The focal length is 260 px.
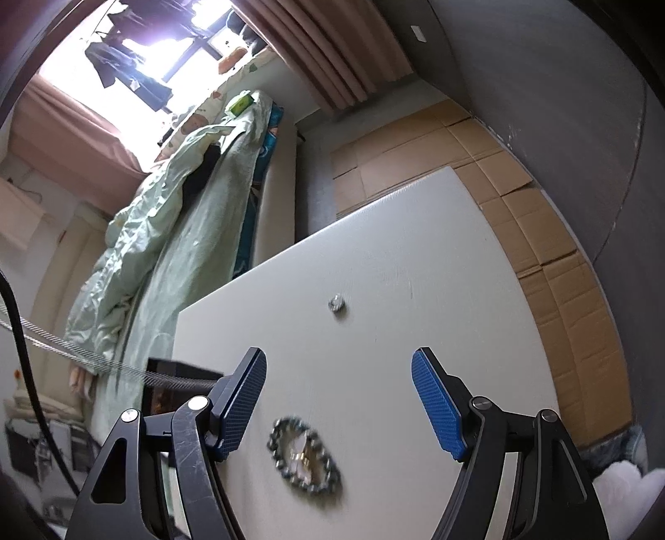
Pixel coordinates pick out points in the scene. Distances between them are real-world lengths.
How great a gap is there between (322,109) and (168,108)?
1825mm

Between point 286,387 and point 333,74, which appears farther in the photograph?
point 333,74

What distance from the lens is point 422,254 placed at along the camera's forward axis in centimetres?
17.6

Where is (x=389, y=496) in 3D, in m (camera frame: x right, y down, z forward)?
(0.034, 0.131, 0.118)

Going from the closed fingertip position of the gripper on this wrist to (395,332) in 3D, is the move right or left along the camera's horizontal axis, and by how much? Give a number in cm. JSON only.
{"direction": "right", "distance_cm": 3.8}

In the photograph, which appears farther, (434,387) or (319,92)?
(319,92)

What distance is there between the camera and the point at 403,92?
109.7cm

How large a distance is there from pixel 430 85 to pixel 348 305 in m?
1.462

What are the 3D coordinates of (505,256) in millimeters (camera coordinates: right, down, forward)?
(109, -19, 138)

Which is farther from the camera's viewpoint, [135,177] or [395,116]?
[135,177]

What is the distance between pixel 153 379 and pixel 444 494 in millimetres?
326

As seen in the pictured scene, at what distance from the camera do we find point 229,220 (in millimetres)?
577

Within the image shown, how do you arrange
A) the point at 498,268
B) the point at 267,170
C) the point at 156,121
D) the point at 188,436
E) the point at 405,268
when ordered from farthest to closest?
the point at 156,121
the point at 267,170
the point at 405,268
the point at 498,268
the point at 188,436

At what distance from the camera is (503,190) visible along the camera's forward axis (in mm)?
588

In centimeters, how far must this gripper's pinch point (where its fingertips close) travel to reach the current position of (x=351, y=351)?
5.2

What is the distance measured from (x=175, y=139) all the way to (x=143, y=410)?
1.826m

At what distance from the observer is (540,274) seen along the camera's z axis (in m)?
0.464

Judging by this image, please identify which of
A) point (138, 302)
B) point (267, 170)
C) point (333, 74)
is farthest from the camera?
point (333, 74)

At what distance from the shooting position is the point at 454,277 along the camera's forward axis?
0.509ft

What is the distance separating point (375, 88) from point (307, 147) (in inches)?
21.25

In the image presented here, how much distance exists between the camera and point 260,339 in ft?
0.779

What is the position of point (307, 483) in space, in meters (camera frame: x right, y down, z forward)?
(-0.021, 0.144, 0.147)

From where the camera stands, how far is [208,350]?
0.282m

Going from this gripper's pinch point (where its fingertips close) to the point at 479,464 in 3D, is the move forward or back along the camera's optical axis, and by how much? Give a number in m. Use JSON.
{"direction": "back", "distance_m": 0.082}

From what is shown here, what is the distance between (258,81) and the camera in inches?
43.08

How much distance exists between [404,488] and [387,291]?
136 mm

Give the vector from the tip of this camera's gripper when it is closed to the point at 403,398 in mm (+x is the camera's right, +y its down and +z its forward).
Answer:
(41, 33, 15)
